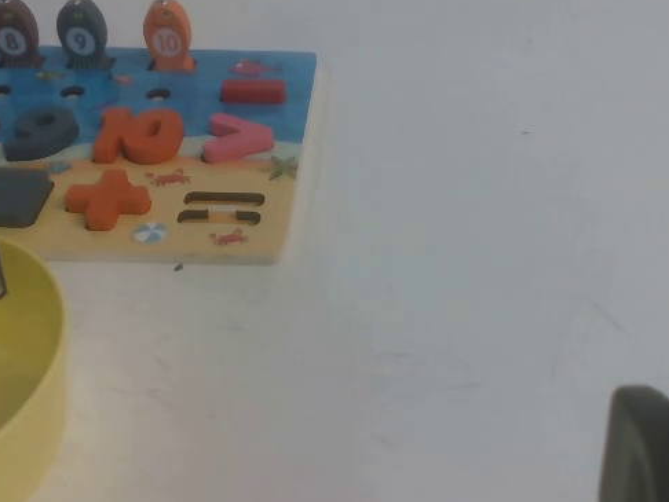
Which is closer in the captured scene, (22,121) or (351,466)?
(351,466)

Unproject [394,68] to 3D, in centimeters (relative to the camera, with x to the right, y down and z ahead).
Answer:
(3.4, -10.4, 47.9)

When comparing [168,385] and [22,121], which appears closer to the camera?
[168,385]

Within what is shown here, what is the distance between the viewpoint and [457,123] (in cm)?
43.2

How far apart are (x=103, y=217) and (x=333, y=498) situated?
0.588 ft

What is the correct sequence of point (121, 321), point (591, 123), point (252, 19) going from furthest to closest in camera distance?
point (252, 19) → point (591, 123) → point (121, 321)

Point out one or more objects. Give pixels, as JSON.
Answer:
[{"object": "bowl", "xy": [14, 403]}]

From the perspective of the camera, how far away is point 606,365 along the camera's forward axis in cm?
29.5

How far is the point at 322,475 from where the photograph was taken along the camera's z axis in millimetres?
265

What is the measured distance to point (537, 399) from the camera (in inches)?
11.17

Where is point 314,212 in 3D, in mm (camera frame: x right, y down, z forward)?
(-9, -18, 379)

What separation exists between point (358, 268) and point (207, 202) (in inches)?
3.22

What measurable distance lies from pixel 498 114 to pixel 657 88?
0.282 feet

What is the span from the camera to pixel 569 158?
400 mm

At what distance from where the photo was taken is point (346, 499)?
0.26m

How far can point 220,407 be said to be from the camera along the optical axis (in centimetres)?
29.2

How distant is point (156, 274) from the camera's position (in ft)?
1.16

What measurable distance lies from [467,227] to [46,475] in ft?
0.64
